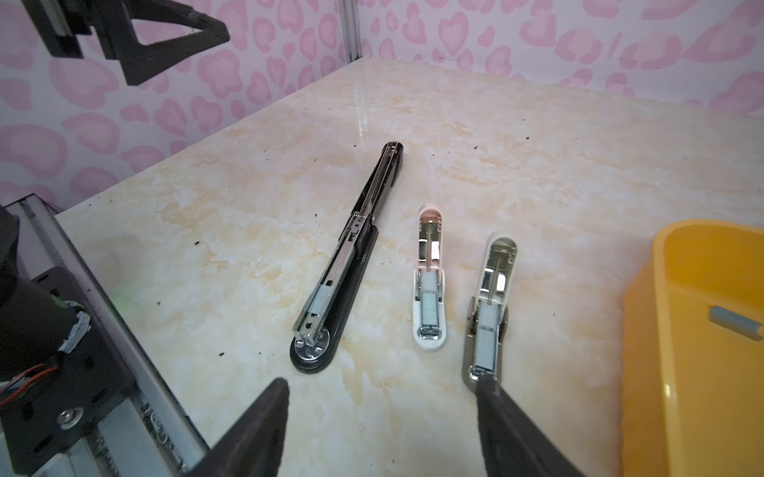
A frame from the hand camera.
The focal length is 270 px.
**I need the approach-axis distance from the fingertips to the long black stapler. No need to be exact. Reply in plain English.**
The fingertips would draw level with the long black stapler after a forward move of 0.16 metres.

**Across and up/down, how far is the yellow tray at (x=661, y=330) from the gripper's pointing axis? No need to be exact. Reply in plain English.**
The in-plane displacement from the gripper axis to the yellow tray at (x=661, y=330) amounts to 0.16 metres to the right and 0.02 metres down.

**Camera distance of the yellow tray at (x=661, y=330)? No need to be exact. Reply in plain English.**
From the look of it, the yellow tray is 0.15 metres from the camera.

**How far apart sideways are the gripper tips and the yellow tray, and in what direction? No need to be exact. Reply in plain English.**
The side-to-side move that centers the gripper on the yellow tray is 0.16 metres to the right.

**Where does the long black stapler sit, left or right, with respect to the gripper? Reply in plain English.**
In this image, the long black stapler sits on the gripper's left.

